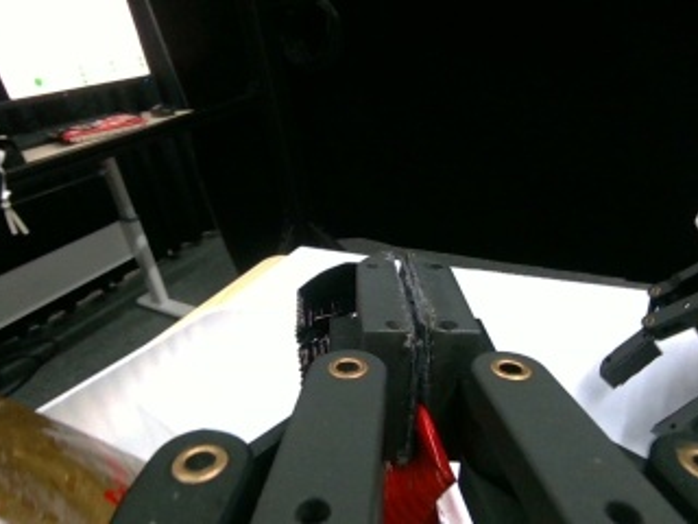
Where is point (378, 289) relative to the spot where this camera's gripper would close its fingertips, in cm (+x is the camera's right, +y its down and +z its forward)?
(-0.6, -0.2, -2.1)

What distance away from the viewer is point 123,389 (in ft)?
1.044

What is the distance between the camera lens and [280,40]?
1473mm

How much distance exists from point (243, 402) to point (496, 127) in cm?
113.8

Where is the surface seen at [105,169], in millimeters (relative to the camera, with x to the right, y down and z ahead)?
(-838, -320, 1642)

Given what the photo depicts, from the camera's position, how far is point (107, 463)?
21.8cm

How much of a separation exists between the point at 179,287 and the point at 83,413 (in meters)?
1.855

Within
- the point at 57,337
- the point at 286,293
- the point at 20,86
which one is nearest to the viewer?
the point at 286,293

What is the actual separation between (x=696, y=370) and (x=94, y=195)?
191.3 centimetres

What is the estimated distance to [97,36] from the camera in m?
1.535

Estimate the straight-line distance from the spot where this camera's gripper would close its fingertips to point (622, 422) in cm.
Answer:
29.5

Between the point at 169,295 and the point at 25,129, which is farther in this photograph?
the point at 169,295

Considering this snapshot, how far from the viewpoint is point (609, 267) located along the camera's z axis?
133.0 centimetres

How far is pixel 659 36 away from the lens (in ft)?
3.362

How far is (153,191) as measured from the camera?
2.199 metres

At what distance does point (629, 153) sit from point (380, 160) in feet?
2.315

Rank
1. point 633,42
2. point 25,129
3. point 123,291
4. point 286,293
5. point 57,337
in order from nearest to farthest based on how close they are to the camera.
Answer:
point 286,293, point 633,42, point 25,129, point 57,337, point 123,291

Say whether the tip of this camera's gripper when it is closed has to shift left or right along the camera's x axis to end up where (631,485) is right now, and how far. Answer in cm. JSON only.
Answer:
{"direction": "right", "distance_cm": 1.8}

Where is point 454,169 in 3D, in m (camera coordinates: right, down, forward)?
(0.318, -0.278, 1.417)

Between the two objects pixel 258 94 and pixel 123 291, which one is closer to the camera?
pixel 258 94

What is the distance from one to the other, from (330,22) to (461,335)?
149.3cm

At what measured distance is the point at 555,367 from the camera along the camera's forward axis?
14.86 inches

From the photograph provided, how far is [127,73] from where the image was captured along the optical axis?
5.385ft

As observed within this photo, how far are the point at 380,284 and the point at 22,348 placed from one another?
212.7cm

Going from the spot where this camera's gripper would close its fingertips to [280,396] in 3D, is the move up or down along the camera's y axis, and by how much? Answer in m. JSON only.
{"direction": "down", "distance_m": 0.098}

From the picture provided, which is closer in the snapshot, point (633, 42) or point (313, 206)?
point (633, 42)

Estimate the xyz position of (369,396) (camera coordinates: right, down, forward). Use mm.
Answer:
(3, 18, 63)
